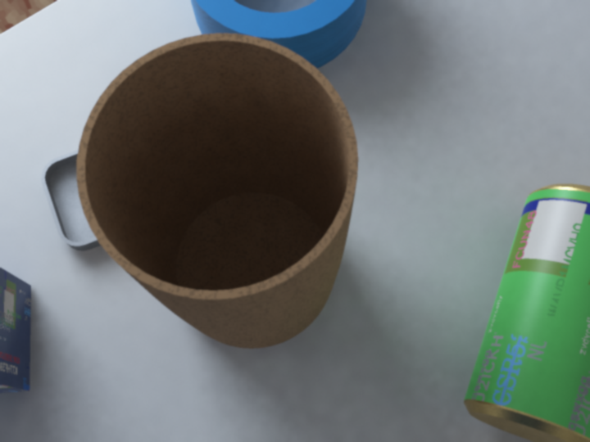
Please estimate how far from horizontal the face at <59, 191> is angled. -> About 0 degrees
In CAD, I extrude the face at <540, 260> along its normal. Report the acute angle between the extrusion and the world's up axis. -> About 42 degrees
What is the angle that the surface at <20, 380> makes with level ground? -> About 90 degrees
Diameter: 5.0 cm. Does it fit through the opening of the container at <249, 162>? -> Yes
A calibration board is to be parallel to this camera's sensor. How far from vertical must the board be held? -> About 74 degrees
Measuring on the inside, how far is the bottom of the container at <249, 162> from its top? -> About 17.3 cm
